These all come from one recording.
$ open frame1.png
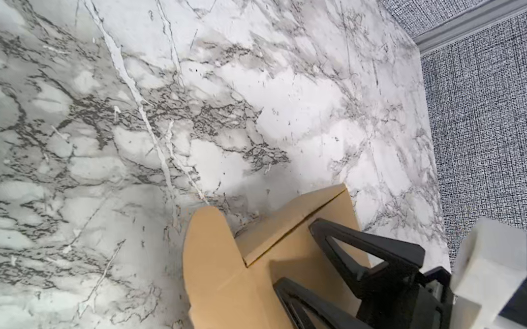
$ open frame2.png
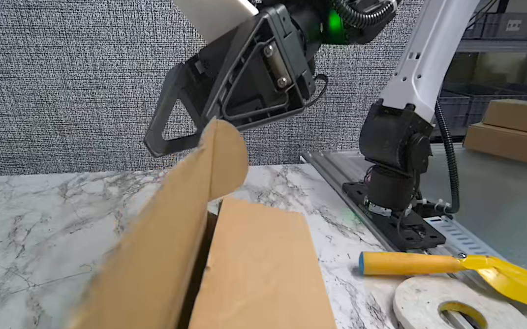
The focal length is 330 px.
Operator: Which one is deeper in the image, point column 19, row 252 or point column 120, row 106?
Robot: Point column 120, row 106
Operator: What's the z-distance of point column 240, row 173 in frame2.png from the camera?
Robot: Approximately 6.7 inches
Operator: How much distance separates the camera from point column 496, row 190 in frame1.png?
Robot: Approximately 29.7 inches
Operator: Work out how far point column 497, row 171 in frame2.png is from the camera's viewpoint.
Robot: Approximately 28.0 inches
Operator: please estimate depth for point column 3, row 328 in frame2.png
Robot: Approximately 11.4 inches
